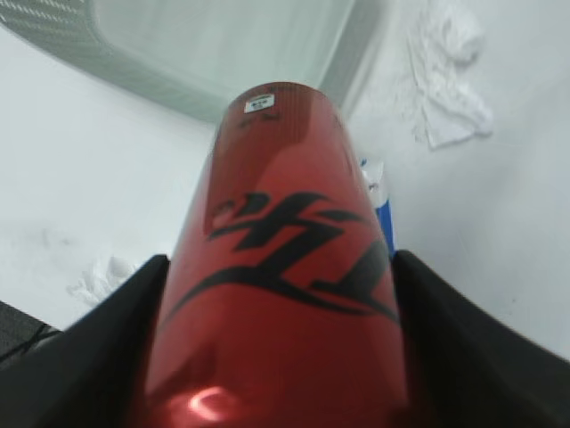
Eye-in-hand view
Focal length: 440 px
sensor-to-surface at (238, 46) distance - 13 inches
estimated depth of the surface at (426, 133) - 13 inches
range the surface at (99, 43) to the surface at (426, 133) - 10 inches
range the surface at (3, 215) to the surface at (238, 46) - 10 inches
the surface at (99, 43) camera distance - 13 inches
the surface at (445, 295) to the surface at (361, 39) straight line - 10 inches
